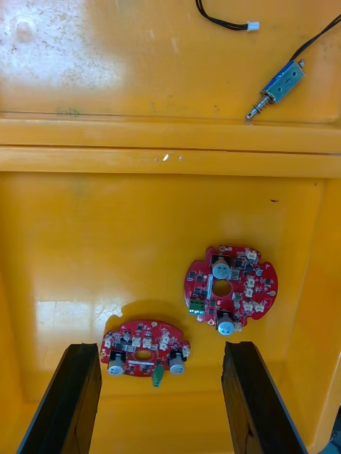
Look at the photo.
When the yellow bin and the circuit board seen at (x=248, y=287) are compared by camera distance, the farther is the circuit board.
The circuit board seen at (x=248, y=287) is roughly 9.1 centimeters across.
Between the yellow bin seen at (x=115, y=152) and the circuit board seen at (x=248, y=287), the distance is 18.5 centimeters.
